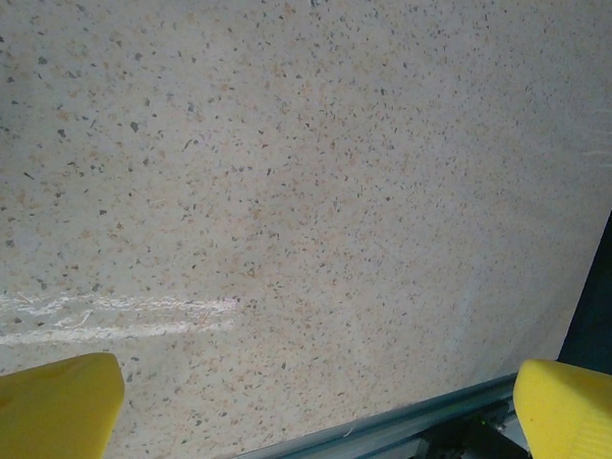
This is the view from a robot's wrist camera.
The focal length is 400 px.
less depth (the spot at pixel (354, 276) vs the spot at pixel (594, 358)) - The spot at pixel (354, 276).
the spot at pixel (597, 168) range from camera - 535 mm.
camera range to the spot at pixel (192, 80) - 183 mm.
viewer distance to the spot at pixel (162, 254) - 196 mm.
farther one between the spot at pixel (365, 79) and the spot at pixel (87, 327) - The spot at pixel (365, 79).
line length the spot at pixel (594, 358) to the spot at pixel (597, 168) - 331 mm.
